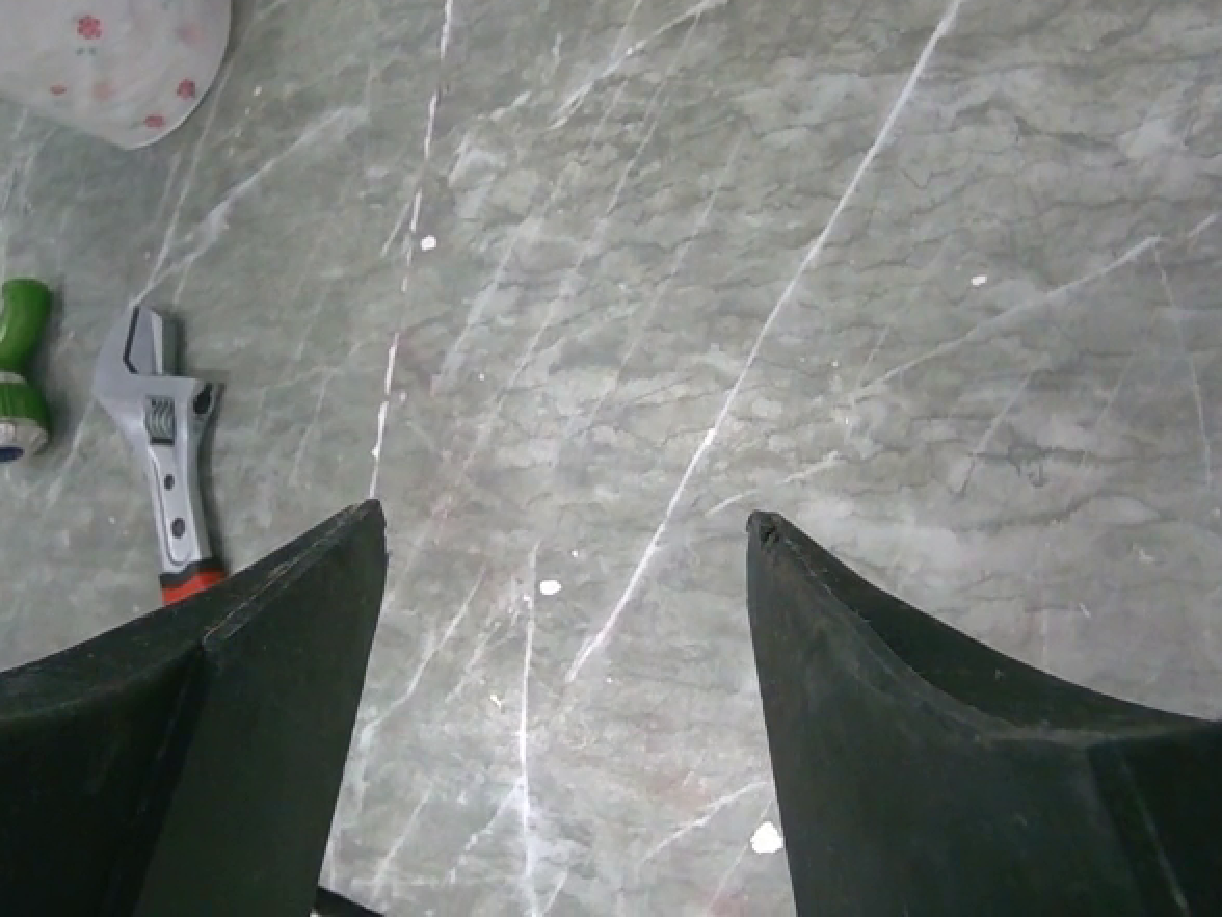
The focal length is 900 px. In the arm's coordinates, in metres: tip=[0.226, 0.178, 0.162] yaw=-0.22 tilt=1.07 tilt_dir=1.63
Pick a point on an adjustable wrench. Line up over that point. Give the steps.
Adjustable wrench: at (158, 402)
Spot straight below the gripper: (799, 531)
Offset right in the image ≈ -0.276 m
Offset up in the image ≈ 0.058 m
Image right, in the arm's axes = (cos(yaw), sin(yaw)) = (cos(-0.22), sin(-0.22)) = (0.976, -0.218)
Image up, in the arm's axes = (-sin(yaw), cos(yaw)) = (0.218, 0.976)
Move = offset right · image right + offset up · image up = -0.276 · (0.976, -0.218) + 0.058 · (0.218, 0.976) = (-0.257, 0.117) m
New position = tip + move = (0.226, 0.178) + (-0.257, 0.117) = (-0.031, 0.295) m
Length of the move = √((-0.257)² + 0.117²) = 0.282 m
Lined up before moving (within 0.02 m)? 0.282 ≥ 0.02, so no
